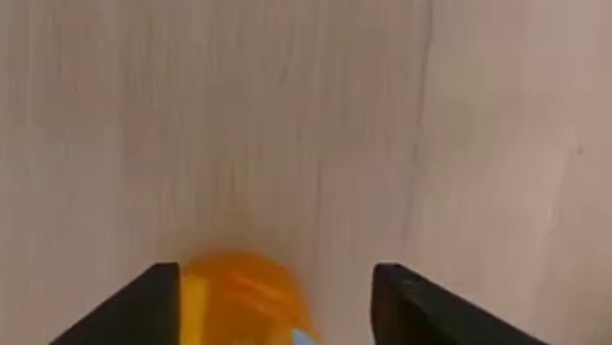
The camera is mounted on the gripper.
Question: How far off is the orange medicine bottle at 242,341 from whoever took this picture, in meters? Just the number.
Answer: 0.123

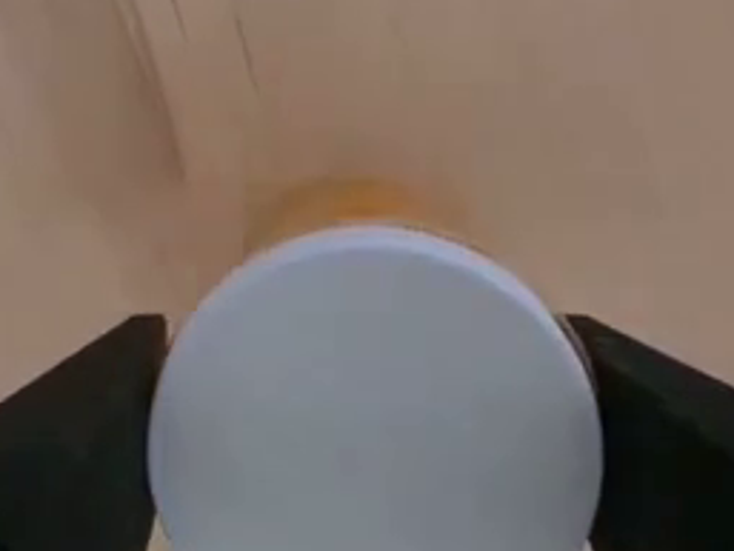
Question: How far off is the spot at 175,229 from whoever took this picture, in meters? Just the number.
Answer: 0.156

